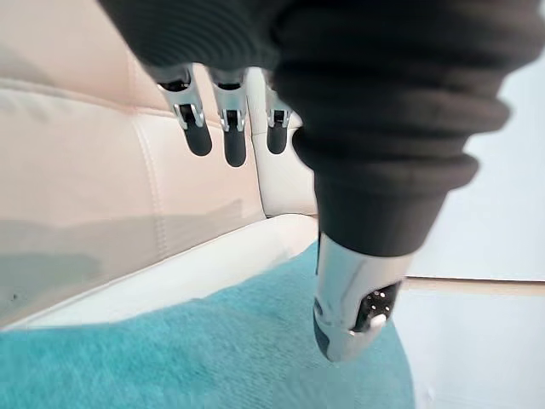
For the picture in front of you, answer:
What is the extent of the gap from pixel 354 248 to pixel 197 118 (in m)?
0.14

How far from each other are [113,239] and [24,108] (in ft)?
0.40

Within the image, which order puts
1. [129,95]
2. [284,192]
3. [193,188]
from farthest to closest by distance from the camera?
[284,192], [193,188], [129,95]

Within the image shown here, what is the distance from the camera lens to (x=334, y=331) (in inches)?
3.60

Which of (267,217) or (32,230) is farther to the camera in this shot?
(267,217)

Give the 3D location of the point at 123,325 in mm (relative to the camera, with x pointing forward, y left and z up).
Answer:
(113, 68, -49)

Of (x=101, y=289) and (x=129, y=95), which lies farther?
(x=129, y=95)

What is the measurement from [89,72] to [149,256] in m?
0.18

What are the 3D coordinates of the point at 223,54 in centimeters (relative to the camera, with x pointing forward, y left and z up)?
(6.4, 1.4, 3.9)

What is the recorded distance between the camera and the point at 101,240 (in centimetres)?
23.8

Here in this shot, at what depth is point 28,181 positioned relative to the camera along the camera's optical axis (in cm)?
19.2

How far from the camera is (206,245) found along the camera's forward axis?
1.029ft

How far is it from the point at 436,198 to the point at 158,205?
292mm

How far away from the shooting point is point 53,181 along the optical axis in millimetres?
207

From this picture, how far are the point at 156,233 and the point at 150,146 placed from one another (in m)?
0.10

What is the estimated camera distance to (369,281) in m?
0.07

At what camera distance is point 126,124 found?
0.27m

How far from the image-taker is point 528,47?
4.9 centimetres

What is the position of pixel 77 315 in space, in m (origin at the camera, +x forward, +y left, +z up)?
(0.182, 0.141, -0.072)

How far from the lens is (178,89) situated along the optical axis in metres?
0.13

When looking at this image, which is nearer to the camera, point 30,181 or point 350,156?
point 350,156

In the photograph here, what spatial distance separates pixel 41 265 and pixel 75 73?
0.533 ft

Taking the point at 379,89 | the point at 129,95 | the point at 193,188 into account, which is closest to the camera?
the point at 379,89
